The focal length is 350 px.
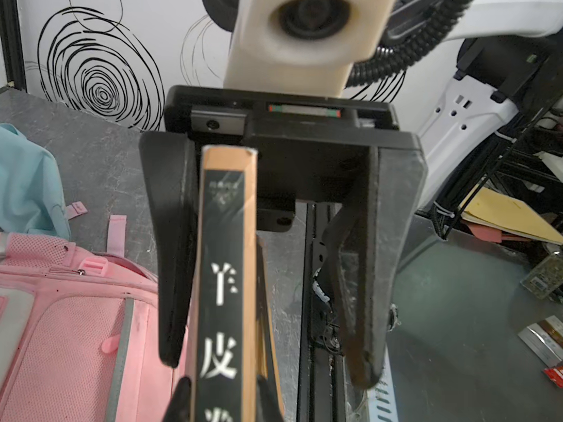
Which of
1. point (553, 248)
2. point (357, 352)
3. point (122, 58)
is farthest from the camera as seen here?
point (553, 248)

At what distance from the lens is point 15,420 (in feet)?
0.903

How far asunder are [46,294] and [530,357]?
72.7 centimetres

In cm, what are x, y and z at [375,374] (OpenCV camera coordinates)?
(2.9, 4.9, 12.2)

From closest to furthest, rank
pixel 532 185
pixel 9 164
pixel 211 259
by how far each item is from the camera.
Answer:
pixel 211 259
pixel 9 164
pixel 532 185

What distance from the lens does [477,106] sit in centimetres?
39.8

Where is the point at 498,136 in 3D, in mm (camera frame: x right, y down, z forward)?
(224, -75, 410)

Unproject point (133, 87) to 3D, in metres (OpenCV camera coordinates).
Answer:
(-0.340, -0.262, 0.733)

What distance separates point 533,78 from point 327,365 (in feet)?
1.244

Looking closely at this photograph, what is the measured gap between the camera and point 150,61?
697 mm

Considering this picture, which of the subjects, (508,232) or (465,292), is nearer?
(465,292)

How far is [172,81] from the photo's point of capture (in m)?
0.718

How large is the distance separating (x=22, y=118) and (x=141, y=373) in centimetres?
58.3

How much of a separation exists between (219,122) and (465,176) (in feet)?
1.261

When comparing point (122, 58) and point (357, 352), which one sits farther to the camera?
point (122, 58)

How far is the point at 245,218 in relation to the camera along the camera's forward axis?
0.260 ft

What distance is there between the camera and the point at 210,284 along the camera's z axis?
0.245ft

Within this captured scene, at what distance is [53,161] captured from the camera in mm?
459

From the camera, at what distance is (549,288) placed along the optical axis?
0.767 metres

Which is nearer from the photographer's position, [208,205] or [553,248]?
[208,205]

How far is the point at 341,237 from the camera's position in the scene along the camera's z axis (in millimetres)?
167

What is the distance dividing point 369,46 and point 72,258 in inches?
17.54

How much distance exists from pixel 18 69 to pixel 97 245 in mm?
536
